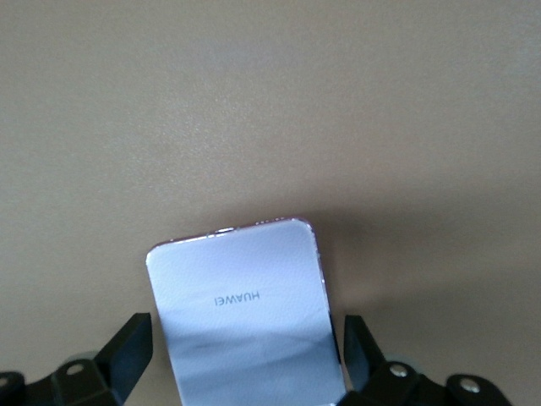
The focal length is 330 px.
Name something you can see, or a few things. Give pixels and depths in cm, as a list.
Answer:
- pale phone (245,309): 13.0 cm

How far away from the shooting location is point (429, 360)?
0.154 metres

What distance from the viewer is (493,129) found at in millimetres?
147

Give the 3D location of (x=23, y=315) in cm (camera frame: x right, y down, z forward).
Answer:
(-12.4, 5.5, 16.2)

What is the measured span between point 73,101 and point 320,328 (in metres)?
0.152

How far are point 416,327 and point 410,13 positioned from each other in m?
0.145

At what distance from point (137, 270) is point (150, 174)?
0.153ft

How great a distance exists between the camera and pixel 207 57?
150 millimetres

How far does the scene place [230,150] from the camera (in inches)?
6.00

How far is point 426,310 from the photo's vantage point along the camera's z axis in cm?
15.3

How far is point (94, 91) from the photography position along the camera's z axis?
153 mm

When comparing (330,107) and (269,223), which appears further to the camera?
(330,107)

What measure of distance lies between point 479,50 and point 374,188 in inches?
3.03

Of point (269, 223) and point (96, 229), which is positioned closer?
point (269, 223)

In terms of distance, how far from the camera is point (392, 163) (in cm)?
15.0

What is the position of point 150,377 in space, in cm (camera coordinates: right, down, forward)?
(-6.1, 8.6, 16.1)

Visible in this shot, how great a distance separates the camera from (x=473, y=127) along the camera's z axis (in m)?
0.147
